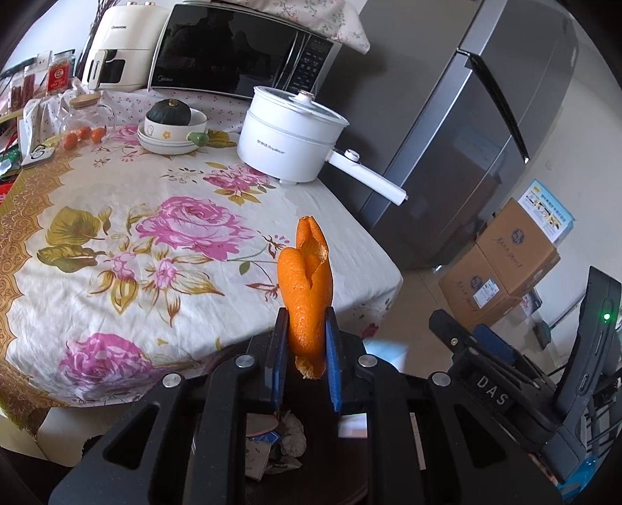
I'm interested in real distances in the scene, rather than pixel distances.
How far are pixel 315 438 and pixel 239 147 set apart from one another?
2.184 feet

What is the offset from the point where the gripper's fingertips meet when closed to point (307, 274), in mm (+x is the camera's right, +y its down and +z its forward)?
(1, -25, 2)

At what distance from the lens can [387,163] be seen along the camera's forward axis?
58.7 centimetres

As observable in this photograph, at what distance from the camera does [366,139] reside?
0.645 m

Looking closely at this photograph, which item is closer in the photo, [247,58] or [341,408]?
[341,408]

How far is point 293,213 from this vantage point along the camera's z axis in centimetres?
45.3

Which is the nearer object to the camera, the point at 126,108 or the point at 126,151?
the point at 126,151

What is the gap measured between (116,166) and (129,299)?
32.0cm

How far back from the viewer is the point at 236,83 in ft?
1.640

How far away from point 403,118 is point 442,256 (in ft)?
2.634

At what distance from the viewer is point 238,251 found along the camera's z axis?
329 mm

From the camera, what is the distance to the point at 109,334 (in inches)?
6.88

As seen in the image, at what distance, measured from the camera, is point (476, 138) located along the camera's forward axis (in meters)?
0.497

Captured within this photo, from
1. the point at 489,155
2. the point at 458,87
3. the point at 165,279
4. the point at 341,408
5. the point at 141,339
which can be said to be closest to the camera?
the point at 341,408

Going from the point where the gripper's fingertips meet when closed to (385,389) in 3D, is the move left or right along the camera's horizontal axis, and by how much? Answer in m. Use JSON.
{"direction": "right", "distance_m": 0.024}

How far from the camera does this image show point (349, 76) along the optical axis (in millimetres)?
677

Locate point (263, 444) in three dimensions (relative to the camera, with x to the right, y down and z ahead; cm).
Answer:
(-7.5, 33.1, 32.1)

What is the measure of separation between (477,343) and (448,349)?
89.7cm

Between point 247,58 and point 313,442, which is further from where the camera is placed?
point 247,58

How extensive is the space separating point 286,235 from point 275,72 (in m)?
0.479

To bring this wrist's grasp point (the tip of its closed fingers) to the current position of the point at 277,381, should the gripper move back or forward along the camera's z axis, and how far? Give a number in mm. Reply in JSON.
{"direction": "back", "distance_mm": 59}

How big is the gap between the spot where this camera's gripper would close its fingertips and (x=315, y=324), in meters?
0.021

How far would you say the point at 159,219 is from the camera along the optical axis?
0.311 meters

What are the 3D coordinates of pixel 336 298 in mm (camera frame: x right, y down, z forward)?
(43, 59, 340)

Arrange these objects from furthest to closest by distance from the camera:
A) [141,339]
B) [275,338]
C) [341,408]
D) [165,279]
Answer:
[165,279], [141,339], [275,338], [341,408]

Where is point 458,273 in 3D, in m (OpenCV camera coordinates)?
(0.756, 0.082, 1.013)

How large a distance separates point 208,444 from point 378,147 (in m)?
0.707
